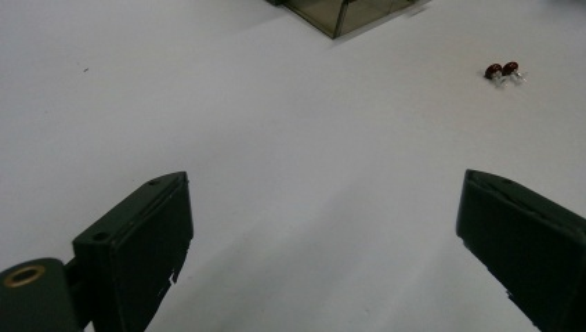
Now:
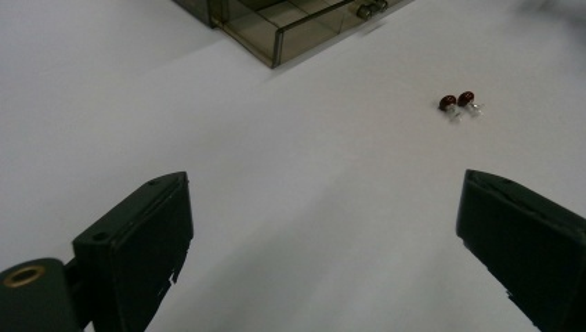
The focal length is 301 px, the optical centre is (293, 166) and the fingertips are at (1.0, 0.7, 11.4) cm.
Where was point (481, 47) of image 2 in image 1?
[521, 28]
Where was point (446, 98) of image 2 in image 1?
[492, 67]
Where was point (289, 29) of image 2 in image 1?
[352, 2]
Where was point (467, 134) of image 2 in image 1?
[513, 98]
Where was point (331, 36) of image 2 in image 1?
[381, 16]
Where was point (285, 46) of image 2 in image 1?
[345, 18]
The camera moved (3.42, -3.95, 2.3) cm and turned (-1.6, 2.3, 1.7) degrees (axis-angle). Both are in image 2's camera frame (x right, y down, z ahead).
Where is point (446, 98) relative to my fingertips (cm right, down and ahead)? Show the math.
Match in image 1: (492, 67)
Lens distortion: small
Corrected for the turn = (492, 67) rotated by (1.6, -2.3, -1.7) degrees = (474, 55)
Shift in y = 55 - 98 = -43 px
Pixels from centre = 55 - 166 = -111 px
Depth = (focal length * move down - pixels from centre * move ahead) / shift = (301 * (-3.95) - (-111) * 2.3) / (-43) = (-1188.95 - (-255.3)) / (-43) = -933.65 / (-43) = 21.7 cm
Right of the camera = (x - centre x) * depth / focal length = (446 - 293) * 21.7 / 301 = 11.0 cm
Down from the camera = (y - centre y) * depth / focal length = (98 - 166) * 21.7 / 301 = -4.9 cm
Offset = (right, down, depth) - fingertips = (11.0, -4.9, 21.7) - (1.0, 0.7, 11.4) = (10.0, -5.6, 10.3) cm
Between the fingers? no
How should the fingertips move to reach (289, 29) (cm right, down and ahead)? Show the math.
Match in image 1: (352, 2)
Lens distortion: small
Corrected for the turn = (352, 2) rotated by (1.6, -2.3, -1.7) degrees = (335, -9)
Shift in x = 335 - 289 = 46 px
Pixels from centre = 335 - 293 = 42 px
Depth = (focal length * move right - pixels from centre * move ahead) / shift = (301 * 3.42 - 42 * 2.3) / 46 = (1029.42 - 96.6) / 46 = 932.82 / 46 = 20.3 cm
Right of the camera = (x - centre x) * depth / focal length = (289 - 293) * 20.3 / 301 = -0.3 cm
Down from the camera = (y - centre y) * depth / focal length = (29 - 166) * 20.3 / 301 = -9.2 cm
Offset = (right, down, depth) - fingertips = (-0.3, -9.2, 20.3) - (1.0, 0.7, 11.4) = (-1.3, -9.9, 8.9) cm
Between the fingers? no
